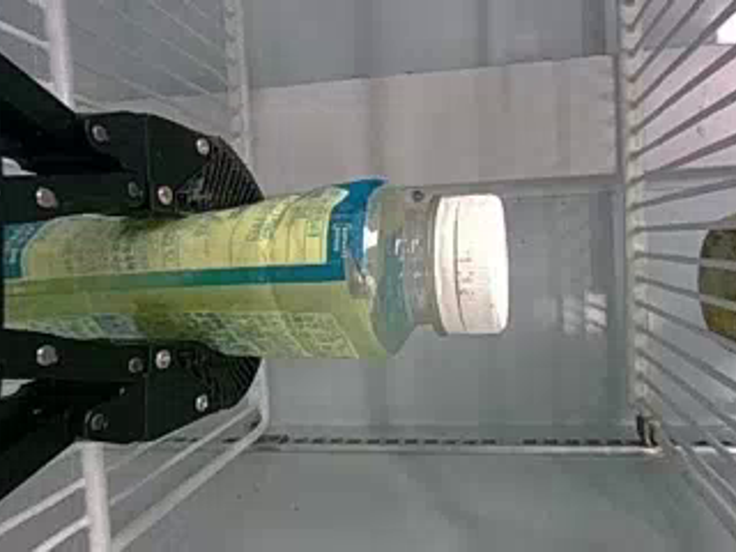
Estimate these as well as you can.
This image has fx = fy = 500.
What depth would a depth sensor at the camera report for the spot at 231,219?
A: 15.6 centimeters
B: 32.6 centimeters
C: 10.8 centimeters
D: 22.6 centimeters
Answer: A
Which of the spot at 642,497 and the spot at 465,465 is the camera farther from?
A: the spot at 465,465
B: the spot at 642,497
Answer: A
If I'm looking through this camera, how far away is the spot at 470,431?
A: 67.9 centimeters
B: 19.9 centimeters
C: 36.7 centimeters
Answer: C
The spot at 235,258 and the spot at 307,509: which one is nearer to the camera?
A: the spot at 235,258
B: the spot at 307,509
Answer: A
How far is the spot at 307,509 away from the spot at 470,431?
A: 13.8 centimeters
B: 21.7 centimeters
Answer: A
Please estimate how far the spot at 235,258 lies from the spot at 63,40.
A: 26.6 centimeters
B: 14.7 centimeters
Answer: B
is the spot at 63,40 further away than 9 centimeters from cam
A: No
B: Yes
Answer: B
